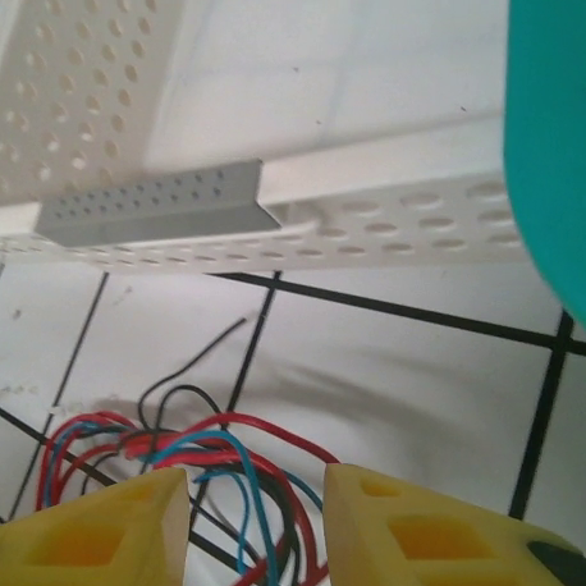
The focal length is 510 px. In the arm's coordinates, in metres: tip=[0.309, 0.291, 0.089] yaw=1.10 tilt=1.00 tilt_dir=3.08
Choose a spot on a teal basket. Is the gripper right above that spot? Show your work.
Teal basket: pixel (580, 137)
Going straight down, the gripper lands at: (389, 504)
Gap right in the image ≈ 0.060 m
Gap up in the image ≈ 0.033 m
Image right, in the arm's axes = (cos(yaw), sin(yaw)) = (cos(1.10), sin(1.10)) = (0.454, 0.891)
Image up, in the arm's axes = (-sin(yaw), cos(yaw)) = (-0.891, 0.454)
Move = gap right · image right + gap up · image up = 0.060 · (0.454, 0.891) + 0.033 · (-0.891, 0.454) = (-0.002, 0.068) m
Target = tip + move = (0.309, 0.291) + (-0.002, 0.068) = (0.307, 0.359) m
Distance to move = √((-0.002)² + 0.068²) = 0.068 m
Lined up (within 0.02 m)? 0.068 ≥ 0.02, so no
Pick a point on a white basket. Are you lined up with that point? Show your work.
White basket: pixel (366, 96)
Going straight down, the gripper lands at: (389, 504)
Gap right in the image ≈ 0.013 m, ignoring height (the point only appears left of the landing spot because of the viewpoint)
Gap up in the image ≈ 0.150 m
Image right, in the arm's axes = (cos(yaw), sin(yaw)) = (cos(1.10), sin(1.10)) = (0.454, 0.891)
Image up, in the arm's axes = (-sin(yaw), cos(yaw)) = (-0.891, 0.454)
Move = gap right · image right + gap up · image up = 0.013 · (0.454, 0.891) + 0.150 · (-0.891, 0.454) = (-0.128, 0.080) m
Target = tip + move = (0.309, 0.291) + (-0.128, 0.080) = (0.181, 0.371) m
Distance to move = √((-0.128)² + 0.080²) = 0.151 m
Lined up (within 0.02 m)? 0.151 ≥ 0.02, so no
